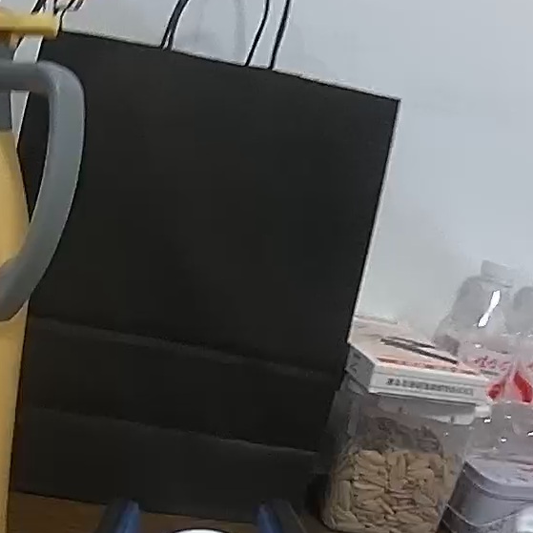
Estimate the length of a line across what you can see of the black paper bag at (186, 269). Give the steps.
True span ≈ 32.1 cm
Edges: (145, 505), (222, 62)
Span in pixels = √((222 - 145)² + (505 - 62)²) = 450 px
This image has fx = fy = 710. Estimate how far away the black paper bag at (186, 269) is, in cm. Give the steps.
Distance = focal length · true span / span in pixels = 710 · 32.1 / 450 = 50.6 cm
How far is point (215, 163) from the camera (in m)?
0.474
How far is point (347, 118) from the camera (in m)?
0.462
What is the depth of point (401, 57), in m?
0.568
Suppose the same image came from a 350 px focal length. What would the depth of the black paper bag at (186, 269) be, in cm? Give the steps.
Distance = focal length · true span / span in pixels = 350 · 32.1 / 450 = 25.0 cm
